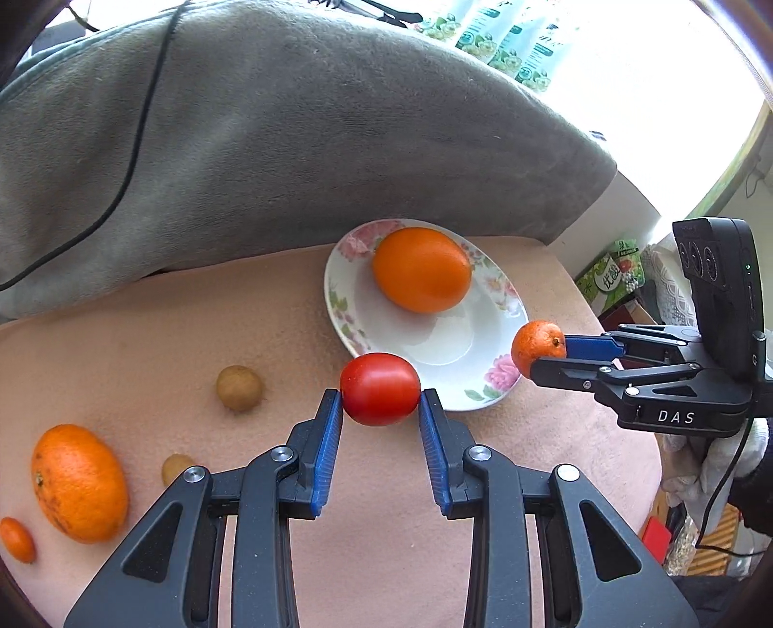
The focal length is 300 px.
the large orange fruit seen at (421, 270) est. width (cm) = 7
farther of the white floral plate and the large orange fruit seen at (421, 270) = white floral plate
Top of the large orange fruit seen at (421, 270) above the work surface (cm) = 6
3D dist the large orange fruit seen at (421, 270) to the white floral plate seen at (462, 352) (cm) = 8
